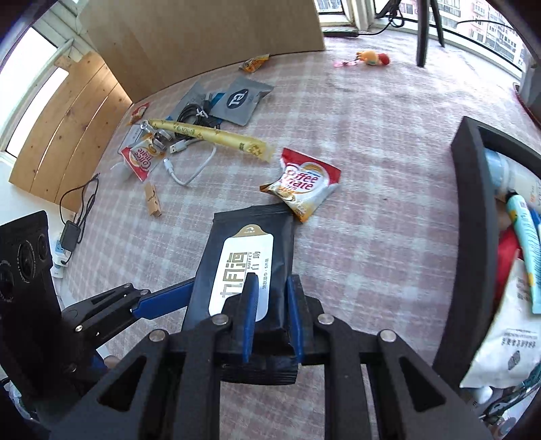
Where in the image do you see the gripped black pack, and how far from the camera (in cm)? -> (250, 250), 14.9 cm
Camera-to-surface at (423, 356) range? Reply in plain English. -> From the lens, the surface at (423, 356) is about 10.8 cm away.
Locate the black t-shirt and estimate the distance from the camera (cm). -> This photo doesn't show any black t-shirt.
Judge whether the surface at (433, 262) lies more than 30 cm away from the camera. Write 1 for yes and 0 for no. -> 0
